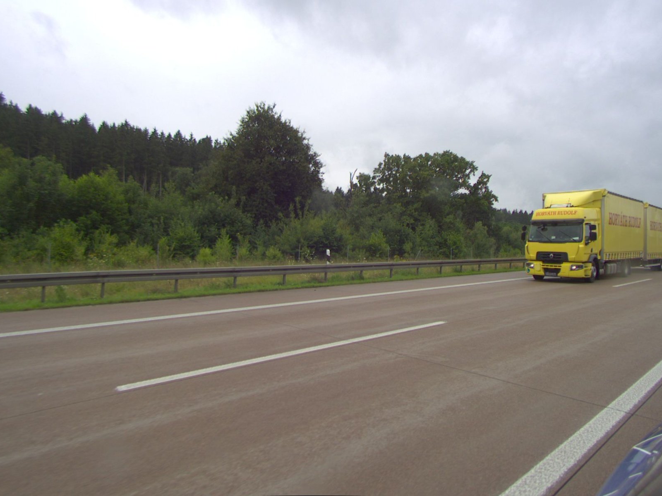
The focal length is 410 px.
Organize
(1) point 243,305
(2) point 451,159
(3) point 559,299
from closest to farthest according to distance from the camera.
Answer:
(1) point 243,305, (3) point 559,299, (2) point 451,159

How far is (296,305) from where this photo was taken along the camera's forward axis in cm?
998

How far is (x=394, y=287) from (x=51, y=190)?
83.5 ft

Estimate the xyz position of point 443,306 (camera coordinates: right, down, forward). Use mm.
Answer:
(2684, 1346, 9983)

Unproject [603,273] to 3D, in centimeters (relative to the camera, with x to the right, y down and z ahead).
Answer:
(1193, 105, 1847)

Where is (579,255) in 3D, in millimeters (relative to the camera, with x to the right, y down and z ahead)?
(10196, 292, 17329)

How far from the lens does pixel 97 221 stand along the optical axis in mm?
29200

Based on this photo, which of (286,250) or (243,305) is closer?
(243,305)

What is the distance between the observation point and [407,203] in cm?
5703

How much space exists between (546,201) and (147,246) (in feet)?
81.7

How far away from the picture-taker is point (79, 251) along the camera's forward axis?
949 inches

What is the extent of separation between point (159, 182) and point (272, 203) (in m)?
12.5

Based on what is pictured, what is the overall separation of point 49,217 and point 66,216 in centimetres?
108

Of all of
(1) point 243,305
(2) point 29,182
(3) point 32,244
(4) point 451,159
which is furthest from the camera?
(4) point 451,159

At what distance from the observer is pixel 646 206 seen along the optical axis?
23.2 m

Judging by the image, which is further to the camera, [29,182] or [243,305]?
[29,182]

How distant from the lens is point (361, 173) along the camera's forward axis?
65.6 meters

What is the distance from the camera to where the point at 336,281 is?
15.6 m

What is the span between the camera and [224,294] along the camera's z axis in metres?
11.9

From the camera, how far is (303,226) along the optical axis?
109 feet

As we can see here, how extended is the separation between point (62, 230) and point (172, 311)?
1983cm

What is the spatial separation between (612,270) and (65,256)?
28.9m

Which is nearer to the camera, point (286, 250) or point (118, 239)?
point (118, 239)
